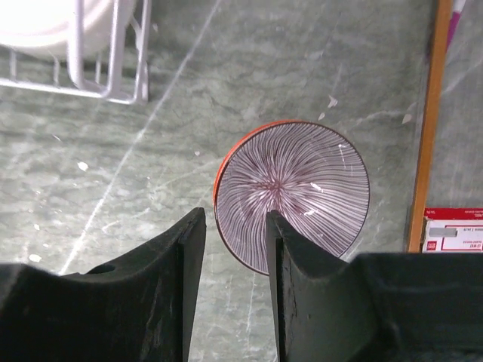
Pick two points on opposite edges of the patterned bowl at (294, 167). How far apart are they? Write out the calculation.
Physical span ≈ 11.5 cm
Edges: (214, 211), (367, 174)
Apparent span = sqrt((367 - 214)^2 + (211 - 174)^2) = 157 px
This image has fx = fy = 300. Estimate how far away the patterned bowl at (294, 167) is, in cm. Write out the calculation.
Distance = focal length * physical span / apparent span = 300 * 11.5 / 157 = 22.0 cm
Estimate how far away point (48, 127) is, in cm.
24.4
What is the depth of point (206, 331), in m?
0.30
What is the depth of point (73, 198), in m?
0.26
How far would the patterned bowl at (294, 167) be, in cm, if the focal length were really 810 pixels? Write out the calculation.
Distance = focal length * physical span / apparent span = 810 * 11.5 / 157 = 59.3 cm
